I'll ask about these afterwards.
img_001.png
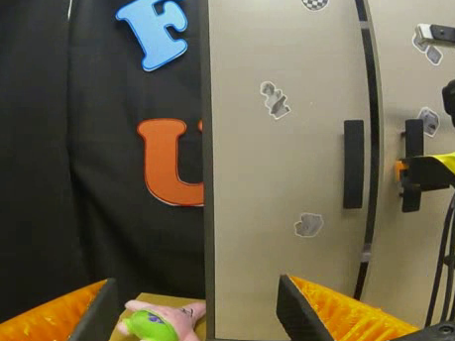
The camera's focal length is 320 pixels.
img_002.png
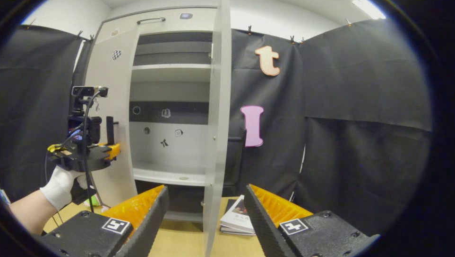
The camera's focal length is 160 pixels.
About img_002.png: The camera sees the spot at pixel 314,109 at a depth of 40.1 inches.
